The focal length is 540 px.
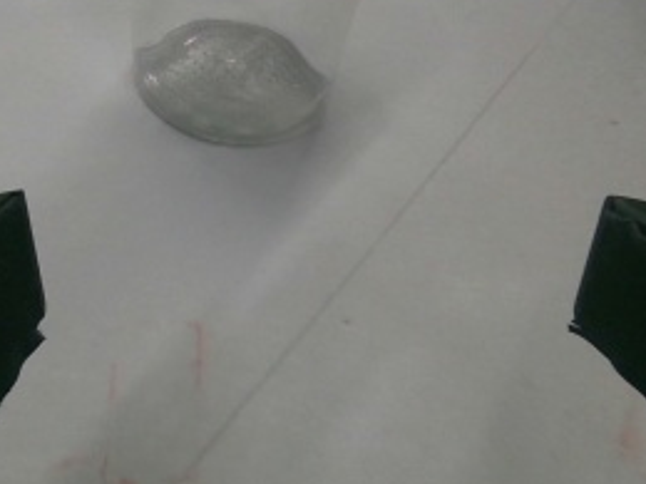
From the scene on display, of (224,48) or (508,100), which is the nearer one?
(224,48)

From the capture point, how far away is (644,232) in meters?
0.078

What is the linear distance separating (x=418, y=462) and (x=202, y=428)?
5.8 centimetres

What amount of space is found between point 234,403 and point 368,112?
12.7cm

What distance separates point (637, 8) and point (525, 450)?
269 mm

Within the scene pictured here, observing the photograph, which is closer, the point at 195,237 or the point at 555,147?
the point at 195,237

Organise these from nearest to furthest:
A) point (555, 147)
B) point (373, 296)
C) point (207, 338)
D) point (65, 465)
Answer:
point (65, 465) < point (207, 338) < point (373, 296) < point (555, 147)

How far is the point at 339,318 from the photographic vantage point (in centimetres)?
16.2

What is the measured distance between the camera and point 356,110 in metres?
0.215

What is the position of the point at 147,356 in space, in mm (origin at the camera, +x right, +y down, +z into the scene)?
(-48, 31, 142)

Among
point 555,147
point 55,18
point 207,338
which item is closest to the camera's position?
point 207,338

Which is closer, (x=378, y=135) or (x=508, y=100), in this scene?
(x=378, y=135)

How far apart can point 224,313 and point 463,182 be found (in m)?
0.105

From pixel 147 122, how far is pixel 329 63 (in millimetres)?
69

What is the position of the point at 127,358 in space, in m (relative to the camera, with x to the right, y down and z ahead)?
(-0.053, 0.031, 0.140)

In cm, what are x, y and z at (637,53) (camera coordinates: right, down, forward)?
(15.7, -9.4, 28.7)

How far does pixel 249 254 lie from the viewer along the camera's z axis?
0.168 m

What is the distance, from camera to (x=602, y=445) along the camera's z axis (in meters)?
0.160

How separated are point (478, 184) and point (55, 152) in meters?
0.150

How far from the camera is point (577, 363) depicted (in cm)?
17.4

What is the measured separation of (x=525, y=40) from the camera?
0.270m

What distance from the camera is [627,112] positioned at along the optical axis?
0.256m

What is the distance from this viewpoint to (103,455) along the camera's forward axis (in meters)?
0.126
